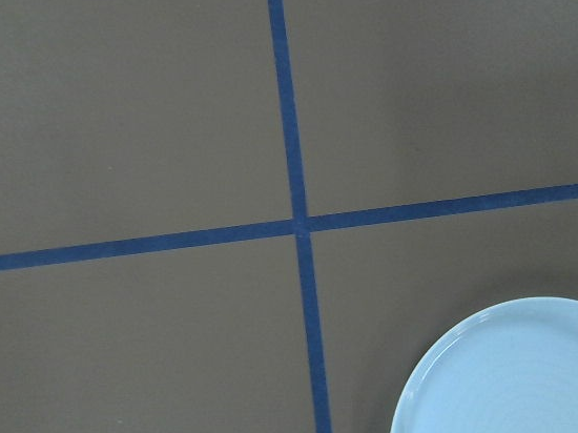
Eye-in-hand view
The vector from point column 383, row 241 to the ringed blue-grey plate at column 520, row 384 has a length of 128 mm.
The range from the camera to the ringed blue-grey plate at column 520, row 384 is 317 mm.
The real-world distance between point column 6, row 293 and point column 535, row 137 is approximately 376 mm.
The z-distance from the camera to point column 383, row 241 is 334 mm.
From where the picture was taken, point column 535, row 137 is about 337 mm away.
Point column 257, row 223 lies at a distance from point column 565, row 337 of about 216 mm.
